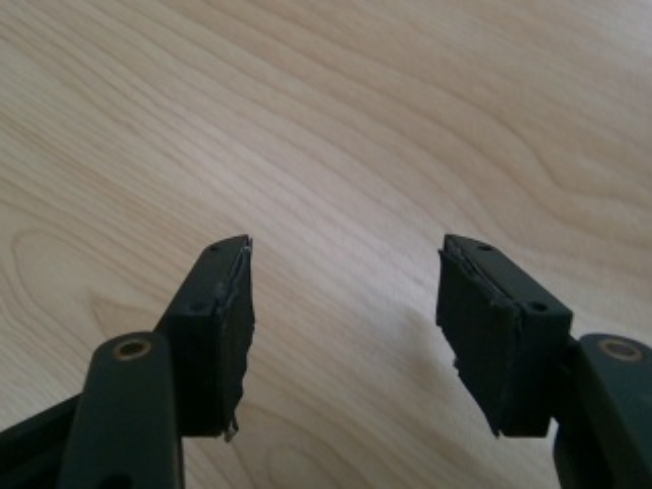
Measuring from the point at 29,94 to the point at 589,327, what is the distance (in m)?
0.23

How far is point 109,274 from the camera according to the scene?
0.488ft

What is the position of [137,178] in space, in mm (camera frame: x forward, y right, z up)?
(161, -70, 25)

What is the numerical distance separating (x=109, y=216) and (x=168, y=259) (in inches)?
1.17

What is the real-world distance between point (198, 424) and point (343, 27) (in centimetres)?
15.9

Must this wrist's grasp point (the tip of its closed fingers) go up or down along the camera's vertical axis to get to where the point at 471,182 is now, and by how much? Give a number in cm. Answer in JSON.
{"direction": "up", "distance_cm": 2.7}

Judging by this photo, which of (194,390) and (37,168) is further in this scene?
(37,168)

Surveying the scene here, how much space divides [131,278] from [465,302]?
0.363 feet

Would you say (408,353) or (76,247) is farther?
(76,247)

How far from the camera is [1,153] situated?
171 millimetres

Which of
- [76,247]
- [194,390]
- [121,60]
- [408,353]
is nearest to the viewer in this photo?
[194,390]

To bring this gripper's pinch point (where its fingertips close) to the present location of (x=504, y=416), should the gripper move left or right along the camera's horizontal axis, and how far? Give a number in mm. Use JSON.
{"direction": "right", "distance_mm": 26}

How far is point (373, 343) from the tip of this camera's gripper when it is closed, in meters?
0.03

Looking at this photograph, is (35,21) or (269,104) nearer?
(269,104)

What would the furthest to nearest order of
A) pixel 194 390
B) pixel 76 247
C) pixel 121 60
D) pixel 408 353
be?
pixel 121 60
pixel 76 247
pixel 408 353
pixel 194 390

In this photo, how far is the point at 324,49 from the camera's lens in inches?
6.85

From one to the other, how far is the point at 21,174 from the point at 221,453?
0.13 meters

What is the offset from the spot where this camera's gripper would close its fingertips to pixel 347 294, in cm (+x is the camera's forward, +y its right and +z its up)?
(2.7, 0.2, -0.9)

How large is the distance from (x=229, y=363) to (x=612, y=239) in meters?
0.12

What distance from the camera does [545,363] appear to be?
0.238 feet

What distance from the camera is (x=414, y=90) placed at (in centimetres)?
16.4

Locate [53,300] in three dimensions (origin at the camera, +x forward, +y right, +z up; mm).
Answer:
(147, -93, -19)

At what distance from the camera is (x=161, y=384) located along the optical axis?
0.06 m

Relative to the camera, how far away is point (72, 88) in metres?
0.18

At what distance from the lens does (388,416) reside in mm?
127

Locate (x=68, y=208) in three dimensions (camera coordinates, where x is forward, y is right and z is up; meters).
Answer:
(0.159, -0.095, 0.013)

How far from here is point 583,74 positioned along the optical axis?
0.527ft
